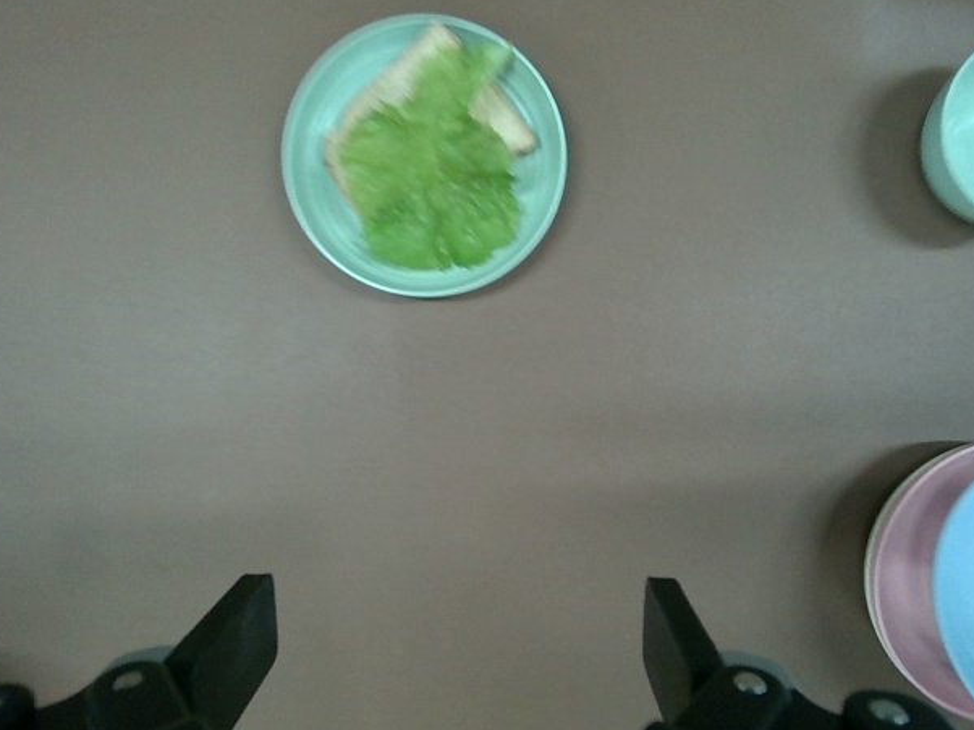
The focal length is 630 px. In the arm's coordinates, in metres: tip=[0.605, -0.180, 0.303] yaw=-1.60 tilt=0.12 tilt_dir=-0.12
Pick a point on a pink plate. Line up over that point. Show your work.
Pink plate: pixel (905, 536)
Spot straight below the gripper: (481, 475)
Gap right in the image ≈ 0.289 m
Gap up in the image ≈ -0.044 m
Image right, in the arm's axes = (cos(yaw), sin(yaw)) = (cos(-1.60), sin(-1.60)) = (-0.029, -1.000)
Image up, in the arm's axes = (-sin(yaw), cos(yaw)) = (1.000, -0.029)
Move = gap right * image right + gap up * image up = 0.289 * (-0.029, -1.000) + (-0.044) * (1.000, -0.029) = (-0.052, -0.288) m
Target = tip + move = (0.605, -0.180) + (-0.052, -0.288) = (0.553, -0.468) m
Distance to move = sqrt((-0.052)^2 + (-0.288)^2) = 0.293 m
Lined up before the move (within 0.02 m)? 0.293 >= 0.02, so no
